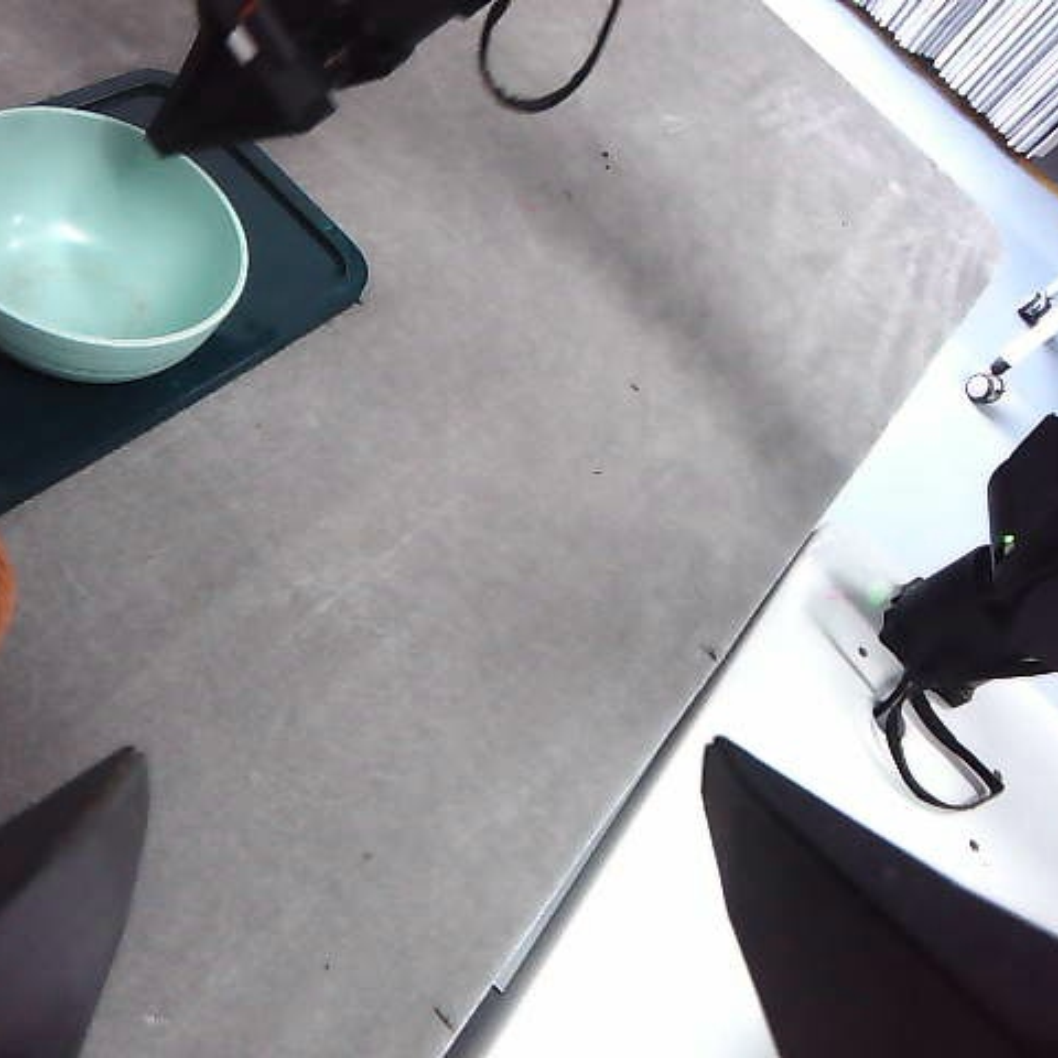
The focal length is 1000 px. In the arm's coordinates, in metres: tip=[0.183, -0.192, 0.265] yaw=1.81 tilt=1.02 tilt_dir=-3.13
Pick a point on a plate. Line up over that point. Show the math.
Plate: pixel (40, 422)
Going straight down, the gripper lands: below the picture
Error right in the picture ≈ -0.083 m
Error up in the picture ≈ 0.220 m
Picture right, in the arm's axes = (cos(yaw), sin(yaw)) = (cos(1.81), sin(1.81)) = (-0.237, 0.972)
Picture up, in the arm's axes = (-sin(yaw), cos(yaw)) = (-0.972, -0.237)
Move = error right × picture right + error up × picture up = -0.083 × (-0.237, 0.972) + 0.220 × (-0.972, -0.237) = (-0.194, -0.133) m
Target = tip + move = (0.183, -0.192) + (-0.194, -0.133) = (-0.011, -0.325) m
Distance to move = √((-0.194)² + (-0.133)²) = 0.235 m
Lined up before moving (within 0.02 m)? 0.235 ≥ 0.02, so no
